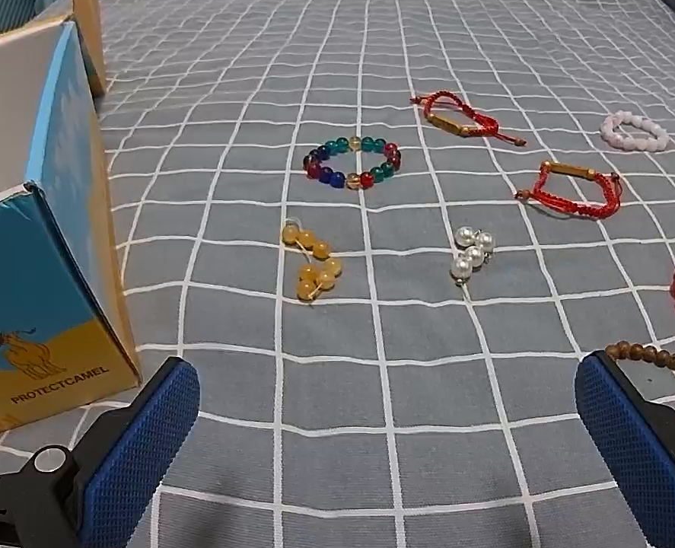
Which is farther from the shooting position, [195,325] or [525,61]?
[525,61]

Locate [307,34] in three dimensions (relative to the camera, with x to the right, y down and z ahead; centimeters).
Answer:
(-4.5, -30.8, 55.1)

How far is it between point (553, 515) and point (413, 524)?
5.4 centimetres

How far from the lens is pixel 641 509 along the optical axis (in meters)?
0.067

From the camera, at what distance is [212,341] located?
21.7 cm

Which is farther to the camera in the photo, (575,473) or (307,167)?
(307,167)

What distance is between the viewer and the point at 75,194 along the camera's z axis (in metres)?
0.182

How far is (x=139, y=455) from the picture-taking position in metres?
0.084

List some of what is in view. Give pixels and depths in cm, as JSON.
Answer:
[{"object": "checked bedspread", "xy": [389, 495], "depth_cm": 16.3}]

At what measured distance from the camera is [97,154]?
283 mm

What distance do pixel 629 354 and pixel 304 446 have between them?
16.1cm

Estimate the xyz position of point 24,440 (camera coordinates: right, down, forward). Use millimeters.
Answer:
(-152, 82, 178)

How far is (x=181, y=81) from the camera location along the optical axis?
45.5 cm

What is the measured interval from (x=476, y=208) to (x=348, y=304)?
0.104 meters

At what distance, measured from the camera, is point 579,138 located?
0.343m

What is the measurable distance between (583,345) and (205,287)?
195mm

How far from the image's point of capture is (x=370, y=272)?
0.822 ft

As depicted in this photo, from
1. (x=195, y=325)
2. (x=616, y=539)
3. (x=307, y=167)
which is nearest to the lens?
(x=616, y=539)
